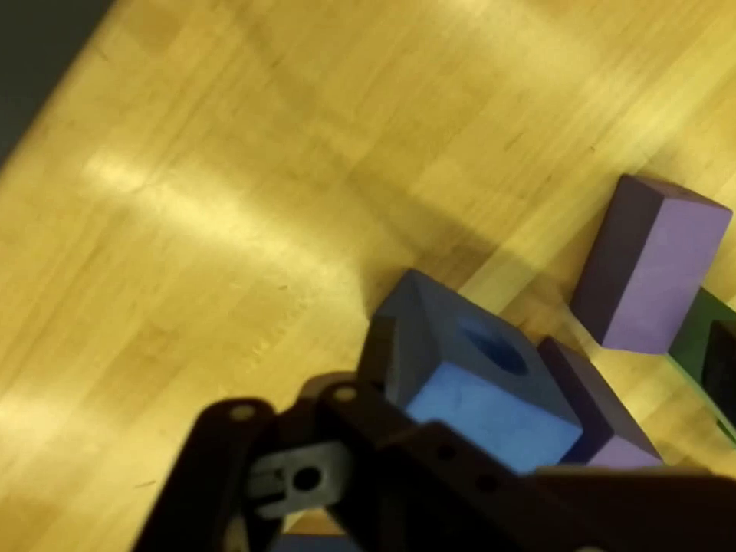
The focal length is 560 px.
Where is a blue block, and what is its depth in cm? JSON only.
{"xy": [468, 380], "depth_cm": 20.9}
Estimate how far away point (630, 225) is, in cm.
25.8
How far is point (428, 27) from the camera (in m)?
0.222
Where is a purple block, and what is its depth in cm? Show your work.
Position in the image: (662, 228)
Opposite edges: (593, 245), (698, 290)
Span in pixels = √((698 − 593)² + (290 − 245)²) = 114 px
Physical span ≈ 5.3 cm
Distance from the camera = focal length × physical span / span in pixels = 560 × 5.3 / 114 = 26.0 cm
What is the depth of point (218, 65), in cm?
21.2
